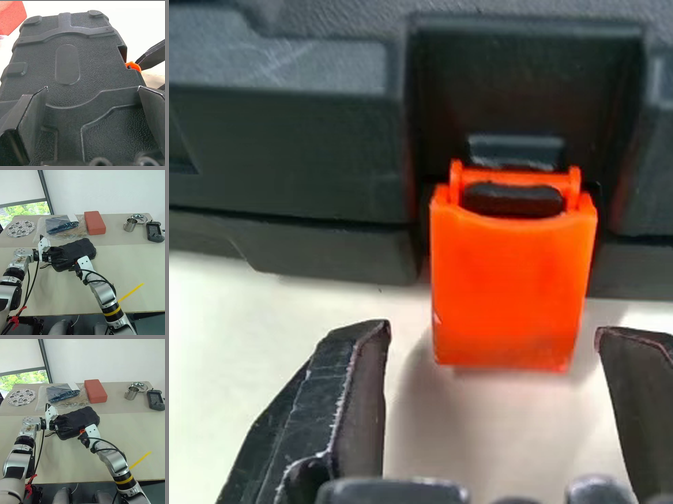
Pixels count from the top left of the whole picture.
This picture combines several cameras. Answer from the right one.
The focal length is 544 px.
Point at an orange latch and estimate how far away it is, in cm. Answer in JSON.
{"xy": [512, 279], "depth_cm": 9.4}
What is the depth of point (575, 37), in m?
0.079
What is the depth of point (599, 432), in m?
0.117
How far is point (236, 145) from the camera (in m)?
0.089
